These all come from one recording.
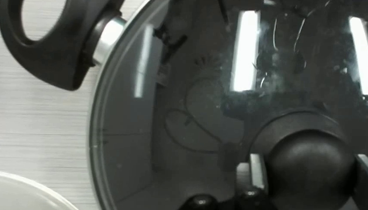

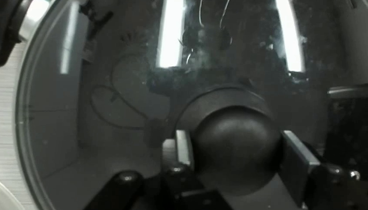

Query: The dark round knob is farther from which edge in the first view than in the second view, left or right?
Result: left
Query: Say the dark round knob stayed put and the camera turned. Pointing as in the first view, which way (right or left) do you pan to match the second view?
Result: right
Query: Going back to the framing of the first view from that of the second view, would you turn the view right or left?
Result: left
